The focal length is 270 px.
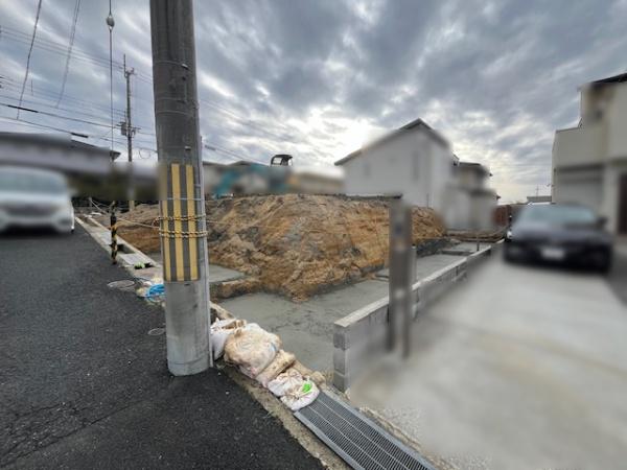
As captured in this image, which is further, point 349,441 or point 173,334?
point 173,334

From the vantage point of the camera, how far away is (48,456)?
5.33ft

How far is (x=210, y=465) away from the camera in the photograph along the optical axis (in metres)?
1.60

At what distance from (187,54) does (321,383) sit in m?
2.96

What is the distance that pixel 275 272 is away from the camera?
7797 mm

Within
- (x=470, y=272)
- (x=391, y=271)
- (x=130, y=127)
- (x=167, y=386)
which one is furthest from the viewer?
(x=130, y=127)

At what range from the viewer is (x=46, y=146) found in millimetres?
2277

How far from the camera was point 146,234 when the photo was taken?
12.9 metres

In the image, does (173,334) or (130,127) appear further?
(130,127)

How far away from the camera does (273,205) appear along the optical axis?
9305mm

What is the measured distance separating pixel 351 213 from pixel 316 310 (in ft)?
13.6

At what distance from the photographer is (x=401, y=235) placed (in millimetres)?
1021

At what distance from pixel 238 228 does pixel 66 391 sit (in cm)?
816

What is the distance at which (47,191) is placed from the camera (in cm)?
259

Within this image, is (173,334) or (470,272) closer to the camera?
(470,272)

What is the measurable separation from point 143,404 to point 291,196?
7.39 m

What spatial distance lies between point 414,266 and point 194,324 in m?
2.01

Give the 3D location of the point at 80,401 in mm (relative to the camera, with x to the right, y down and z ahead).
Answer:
(-1799, 1290, 2100)

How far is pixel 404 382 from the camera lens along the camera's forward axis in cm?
124

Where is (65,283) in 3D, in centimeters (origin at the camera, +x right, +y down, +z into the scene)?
(-442, 86, 483)

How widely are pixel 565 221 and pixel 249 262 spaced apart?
8.38 m

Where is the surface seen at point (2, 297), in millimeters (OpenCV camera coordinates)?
(-4735, 947, 4133)

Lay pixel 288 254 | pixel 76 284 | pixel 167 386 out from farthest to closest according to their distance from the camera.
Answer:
pixel 288 254
pixel 76 284
pixel 167 386
